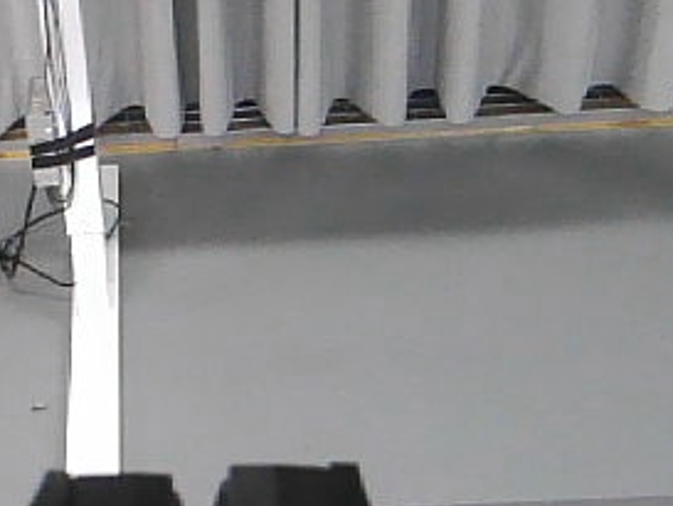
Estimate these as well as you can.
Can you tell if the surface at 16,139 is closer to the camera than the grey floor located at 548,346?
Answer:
No.
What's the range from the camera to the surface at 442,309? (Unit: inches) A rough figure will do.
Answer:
Roughly 63 in.
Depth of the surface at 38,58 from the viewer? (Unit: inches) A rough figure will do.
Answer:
Roughly 72 in.
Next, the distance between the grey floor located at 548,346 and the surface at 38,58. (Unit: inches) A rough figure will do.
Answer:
Roughly 35 in.
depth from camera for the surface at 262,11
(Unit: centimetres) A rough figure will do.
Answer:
Roughly 183 cm.
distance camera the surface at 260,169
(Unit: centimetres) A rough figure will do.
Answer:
Roughly 188 cm.
